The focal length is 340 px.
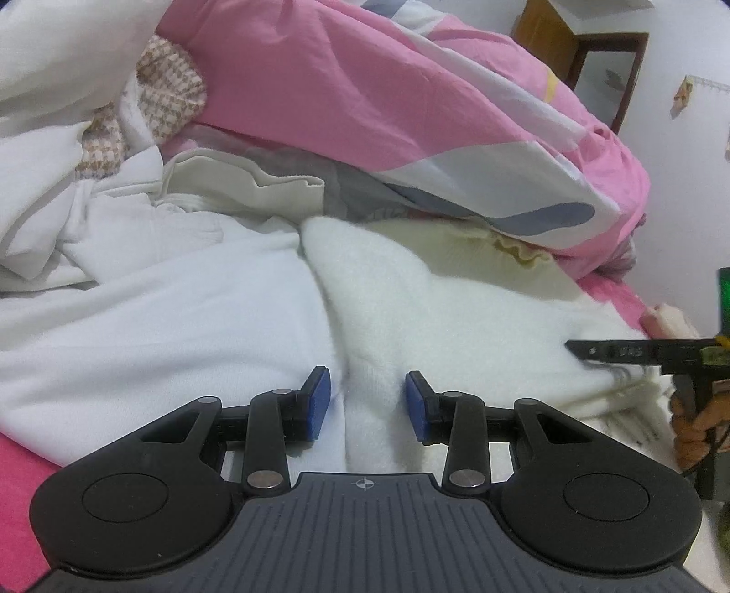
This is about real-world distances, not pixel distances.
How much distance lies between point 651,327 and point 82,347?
2.474 feet

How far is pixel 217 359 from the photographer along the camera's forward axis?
124 millimetres

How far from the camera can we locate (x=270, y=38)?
20.1 cm

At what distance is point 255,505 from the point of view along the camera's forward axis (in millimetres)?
54

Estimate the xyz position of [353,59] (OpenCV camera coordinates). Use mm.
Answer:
(-10, -185, 212)

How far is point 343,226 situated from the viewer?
0.262 metres

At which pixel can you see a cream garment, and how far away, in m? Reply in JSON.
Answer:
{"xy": [247, 183], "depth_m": 0.253}

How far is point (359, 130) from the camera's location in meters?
0.240

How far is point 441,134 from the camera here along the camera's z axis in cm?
24.9

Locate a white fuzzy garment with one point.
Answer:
[438, 310]

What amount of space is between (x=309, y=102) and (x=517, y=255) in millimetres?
271

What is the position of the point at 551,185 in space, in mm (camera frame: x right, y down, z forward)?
(177, -112, 280)

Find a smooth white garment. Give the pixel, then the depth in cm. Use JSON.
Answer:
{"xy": [174, 310], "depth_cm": 13.9}

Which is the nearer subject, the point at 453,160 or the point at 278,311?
the point at 278,311

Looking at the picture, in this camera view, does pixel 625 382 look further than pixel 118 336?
Yes

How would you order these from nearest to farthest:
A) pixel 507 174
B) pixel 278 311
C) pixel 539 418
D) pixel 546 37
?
pixel 539 418 < pixel 278 311 < pixel 507 174 < pixel 546 37

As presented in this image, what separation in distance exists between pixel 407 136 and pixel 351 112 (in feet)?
0.160

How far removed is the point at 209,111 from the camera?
0.791ft

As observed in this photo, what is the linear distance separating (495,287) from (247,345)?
0.772 feet

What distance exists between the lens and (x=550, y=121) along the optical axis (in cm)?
32.9
